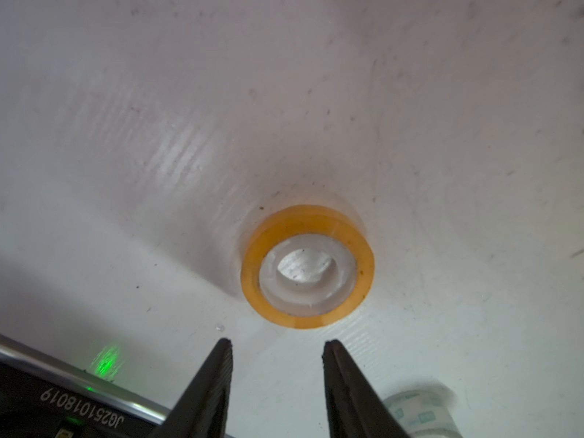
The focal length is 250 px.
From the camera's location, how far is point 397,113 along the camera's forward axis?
0.270ft

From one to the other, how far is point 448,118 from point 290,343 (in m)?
0.115

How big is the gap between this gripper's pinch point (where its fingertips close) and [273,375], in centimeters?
5.6

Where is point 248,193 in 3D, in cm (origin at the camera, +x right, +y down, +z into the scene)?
(-1.6, -0.9, 9.0)

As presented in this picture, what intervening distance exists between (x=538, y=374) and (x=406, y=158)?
0.161 meters

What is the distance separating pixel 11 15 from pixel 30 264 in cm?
8.5

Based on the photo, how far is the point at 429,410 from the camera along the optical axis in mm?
150

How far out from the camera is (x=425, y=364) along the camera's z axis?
14.3 cm

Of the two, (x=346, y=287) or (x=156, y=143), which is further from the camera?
(x=346, y=287)

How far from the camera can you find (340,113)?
0.264 feet

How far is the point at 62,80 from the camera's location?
6.9 centimetres

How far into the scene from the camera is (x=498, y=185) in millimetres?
97

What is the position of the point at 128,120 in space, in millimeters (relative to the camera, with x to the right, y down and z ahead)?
(-53, -30, 75)

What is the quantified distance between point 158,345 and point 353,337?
101 millimetres

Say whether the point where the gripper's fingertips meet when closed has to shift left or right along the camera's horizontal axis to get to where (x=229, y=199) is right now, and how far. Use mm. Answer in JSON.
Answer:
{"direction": "left", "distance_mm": 17}

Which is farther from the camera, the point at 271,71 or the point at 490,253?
the point at 490,253

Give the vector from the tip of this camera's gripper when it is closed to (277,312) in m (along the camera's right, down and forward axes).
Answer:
(0.000, -0.011, 0.013)

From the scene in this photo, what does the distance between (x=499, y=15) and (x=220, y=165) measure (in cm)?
9.3

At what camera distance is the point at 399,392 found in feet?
0.508

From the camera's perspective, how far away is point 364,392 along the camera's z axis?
69 mm

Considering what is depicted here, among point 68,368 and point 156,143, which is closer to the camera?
point 156,143

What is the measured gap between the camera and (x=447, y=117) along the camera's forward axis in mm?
84

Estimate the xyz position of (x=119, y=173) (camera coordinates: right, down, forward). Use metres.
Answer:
(-0.061, -0.015, 0.082)

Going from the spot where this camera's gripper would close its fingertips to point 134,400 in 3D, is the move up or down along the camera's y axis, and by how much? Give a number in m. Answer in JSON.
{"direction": "down", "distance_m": 0.050}
